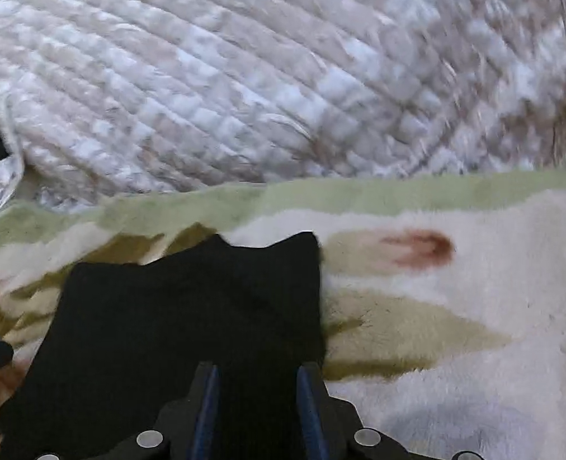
Measured from the camera, the farther of the spot at <493, 370> and the spot at <308, 272> is the spot at <308, 272>.
Straight-line distance, the spot at <493, 370> to the spot at <335, 28>: 0.31 meters.
Looking at the spot at <221, 1> and the spot at <41, 375>, the one further back is the spot at <221, 1>.
Going straight from the spot at <41, 375> to the spot at <221, 1> covers 0.40 meters.
A straight line from the spot at <476, 369> to the spot at <308, 272> would be 0.12 meters long.
The spot at <509, 263> sits 0.21 meters from the camera.
Along the camera's viewing axis, the spot at <476, 369> is 0.15 meters out.
The camera depth at the spot at <335, 28> is 0.29 meters.
